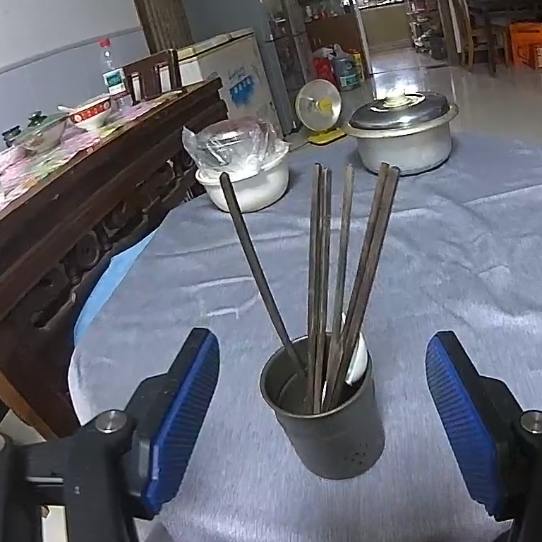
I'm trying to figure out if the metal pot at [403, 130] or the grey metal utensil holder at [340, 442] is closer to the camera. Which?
The grey metal utensil holder
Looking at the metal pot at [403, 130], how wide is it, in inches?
Roughly 6.8 in
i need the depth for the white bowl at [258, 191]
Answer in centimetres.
Roughly 77.0 cm
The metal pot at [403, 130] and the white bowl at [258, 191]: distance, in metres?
Roughly 0.275 m
